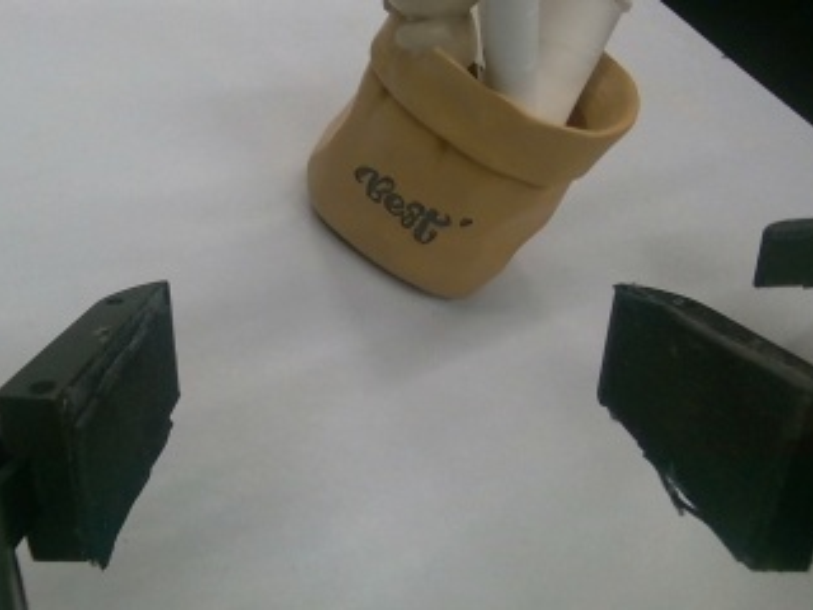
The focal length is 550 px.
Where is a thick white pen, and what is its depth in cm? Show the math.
Pixel: (514, 41)
Endpoints: (483, 55), (537, 55)
Apparent span = 537 − 483 = 54 px
Real span ≈ 1.4 cm
Depth = focal length × real span / apparent span = 550 × 1.4 / 54 = 14.3 cm
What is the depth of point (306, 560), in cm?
13.7
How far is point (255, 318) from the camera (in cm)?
17.3
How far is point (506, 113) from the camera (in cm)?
14.0
